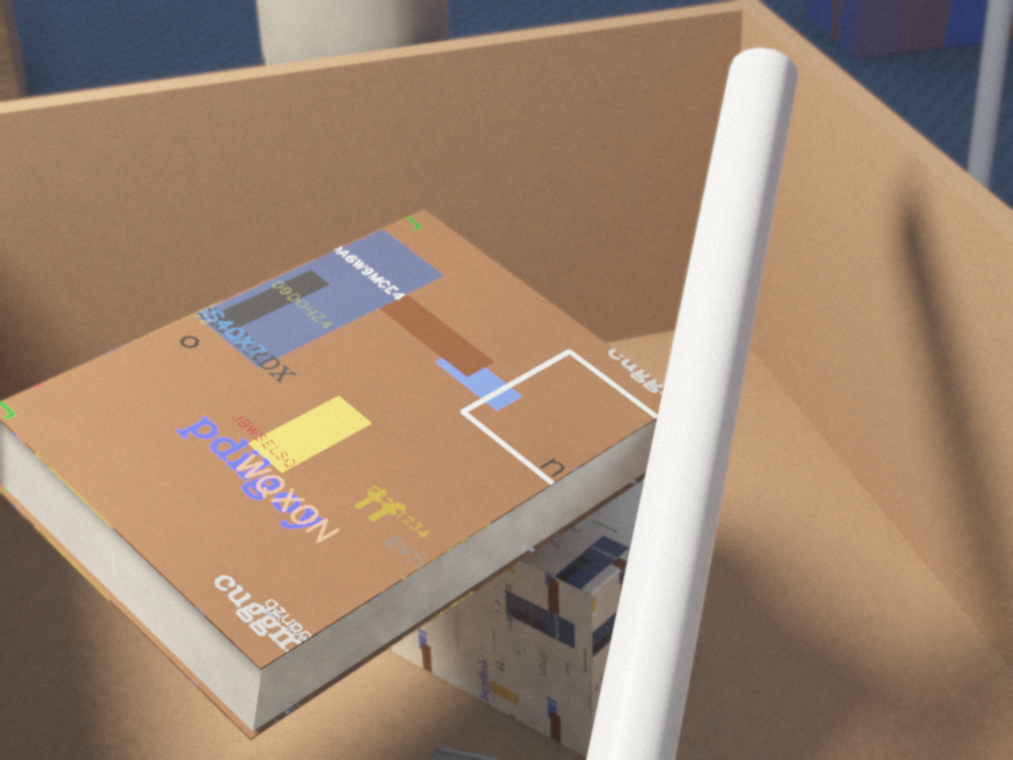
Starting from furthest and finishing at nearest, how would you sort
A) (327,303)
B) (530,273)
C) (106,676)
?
(530,273)
(106,676)
(327,303)

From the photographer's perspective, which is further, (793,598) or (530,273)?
(530,273)

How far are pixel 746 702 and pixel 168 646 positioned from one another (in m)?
0.249

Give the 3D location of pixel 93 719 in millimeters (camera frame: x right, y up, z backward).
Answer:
(-157, -129, -668)

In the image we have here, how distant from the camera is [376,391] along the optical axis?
563 mm

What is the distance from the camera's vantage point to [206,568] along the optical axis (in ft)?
1.622

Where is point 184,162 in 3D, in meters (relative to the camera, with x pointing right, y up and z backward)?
(-0.141, 0.095, -0.771)

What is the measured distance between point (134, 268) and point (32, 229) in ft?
0.159

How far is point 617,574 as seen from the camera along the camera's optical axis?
1.999 feet

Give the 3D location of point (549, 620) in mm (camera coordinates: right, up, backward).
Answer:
(15, -85, -621)

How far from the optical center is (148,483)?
51.5 centimetres

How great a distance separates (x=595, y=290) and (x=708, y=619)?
0.218 metres

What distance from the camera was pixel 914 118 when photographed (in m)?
2.589

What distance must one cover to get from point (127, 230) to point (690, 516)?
34.6 cm

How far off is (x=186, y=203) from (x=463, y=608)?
0.799ft

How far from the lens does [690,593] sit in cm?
52.8

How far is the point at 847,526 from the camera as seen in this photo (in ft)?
2.479

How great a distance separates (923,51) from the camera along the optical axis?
280.2 centimetres

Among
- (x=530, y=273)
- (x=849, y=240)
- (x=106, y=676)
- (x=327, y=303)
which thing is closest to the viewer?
(x=327, y=303)

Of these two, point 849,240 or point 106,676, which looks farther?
point 849,240

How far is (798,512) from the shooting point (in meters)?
0.765

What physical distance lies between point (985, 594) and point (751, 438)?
0.157 meters

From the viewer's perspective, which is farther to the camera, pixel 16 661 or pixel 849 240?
pixel 849 240
